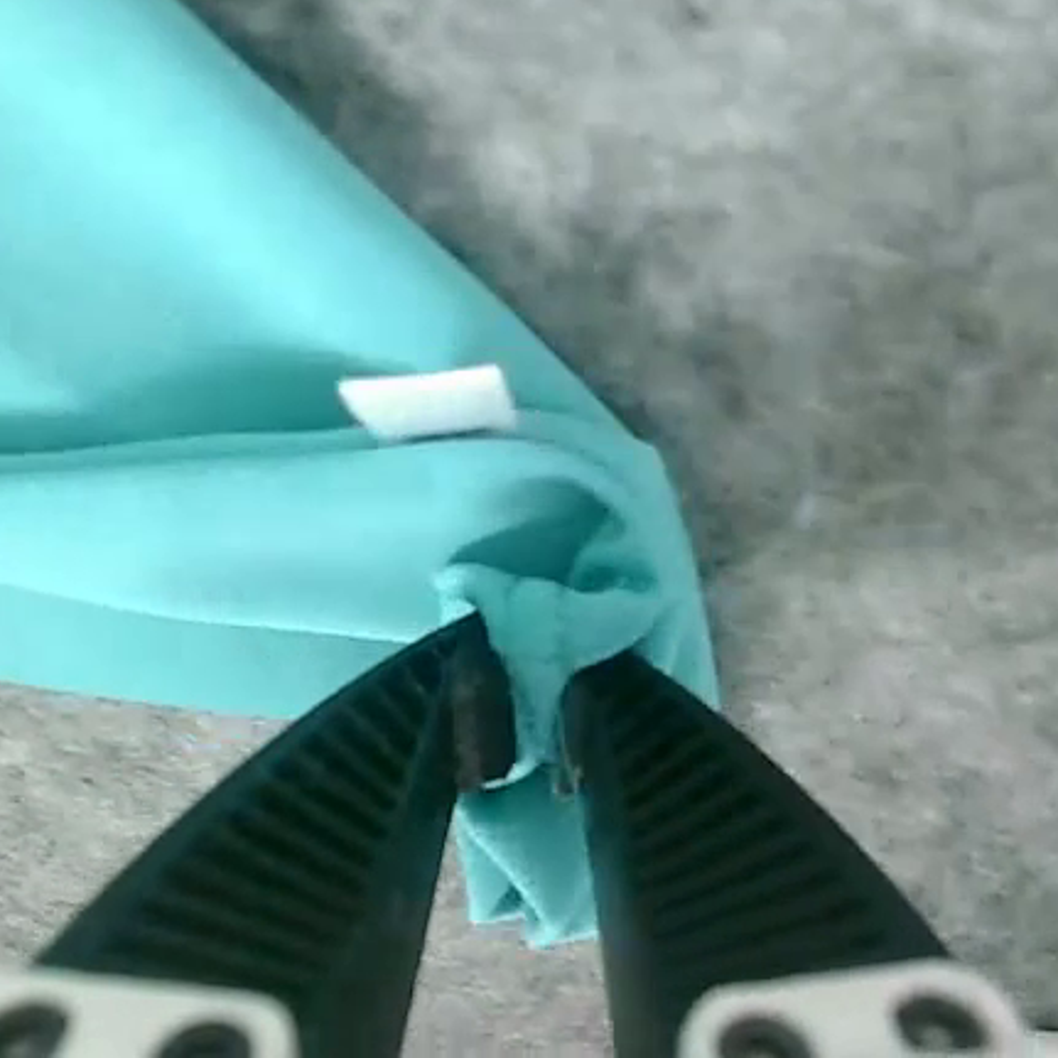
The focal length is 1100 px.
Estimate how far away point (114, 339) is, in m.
0.118
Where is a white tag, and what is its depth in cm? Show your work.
Location: (425, 401)
Opposite edges: (348, 412), (512, 396)
Apparent size = √((512 - 348)² + (412 - 396)²) = 165 px
True size ≈ 1.8 cm
Distance = focal length × true size / apparent size = 1100 × 1.8 / 165 = 12.0 cm
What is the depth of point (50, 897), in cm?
20.6
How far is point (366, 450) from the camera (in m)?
0.121
